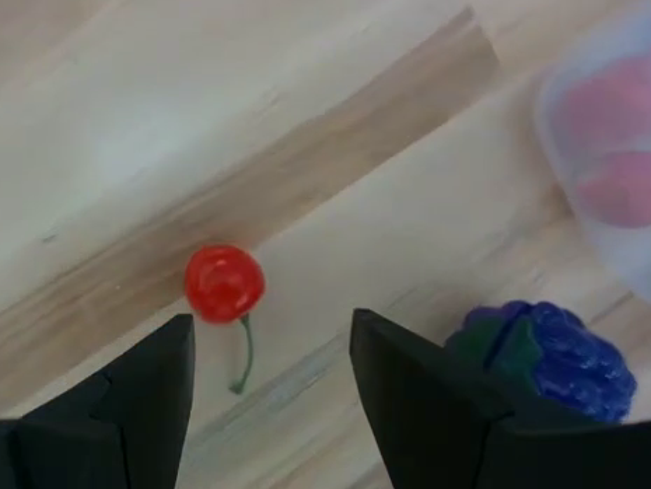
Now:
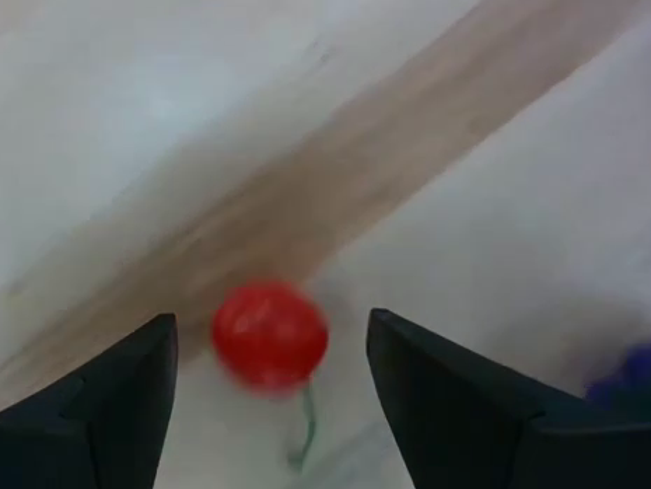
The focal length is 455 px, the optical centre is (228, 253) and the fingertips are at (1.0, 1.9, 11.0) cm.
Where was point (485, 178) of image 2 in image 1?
[380, 191]
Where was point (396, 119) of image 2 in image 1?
[320, 147]
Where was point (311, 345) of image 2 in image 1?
[253, 293]
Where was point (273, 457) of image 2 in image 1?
[220, 383]
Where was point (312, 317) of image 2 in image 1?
[256, 273]
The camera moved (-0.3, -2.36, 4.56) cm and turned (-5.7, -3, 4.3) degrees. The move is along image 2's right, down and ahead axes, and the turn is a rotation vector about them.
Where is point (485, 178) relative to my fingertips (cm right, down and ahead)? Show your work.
Match in image 1: (380, 191)
Lens distortion: small
Without the rotation = (380, 191) rotated by (5.7, 3, -4.3) degrees = (403, 130)
Disparity in x = 403 - 485 = -82 px
Pixels from centre = 403 - 228 = 175 px
Depth = (focal length * move right - pixels from centre * move ahead) / disparity = (455 * (-0.3) - 175 * 4.56) / (-82) = (-136.5 - 798) / (-82) = -934.5 / (-82) = 11.4 cm
Right of the camera = (x - centre x) * depth / focal length = (485 - 228) * 11.4 / 455 = 6.4 cm
Down from the camera = (y - centre y) * depth / focal length = (178 - 253) * 11.4 / 455 = -1.9 cm
From the fingertips = (right, down, depth) - fingertips = (6.4, -1.9, 11.4) - (1.0, 1.9, 11.0) = (5.4, -3.8, 0.4) cm
Would closing now pinch that exact spot? no
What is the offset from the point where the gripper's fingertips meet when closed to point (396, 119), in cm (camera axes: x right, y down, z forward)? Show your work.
Match in image 1: (320, 147)
Lens distortion: small
Without the rotation = (320, 147) rotated by (5.7, 3, -4.3) degrees = (338, 89)
Disparity in x = 338 - 396 = -58 px
Pixels from centre = 338 - 228 = 110 px
Depth = (focal length * move right - pixels from centre * move ahead) / disparity = (455 * (-0.3) - 110 * 4.56) / (-58) = (-136.5 - 501.6) / (-58) = -638.1 / (-58) = 11.0 cm
Right of the camera = (x - centre x) * depth / focal length = (396 - 228) * 11.0 / 455 = 4.1 cm
Down from the camera = (y - centre y) * depth / focal length = (119 - 253) * 11.0 / 455 = -3.2 cm
From the fingertips = (right, down, depth) - fingertips = (4.1, -3.2, 11.0) - (1.0, 1.9, 11.0) = (3.1, -5.1, 0.0) cm
Would closing now pinch that exact spot? no
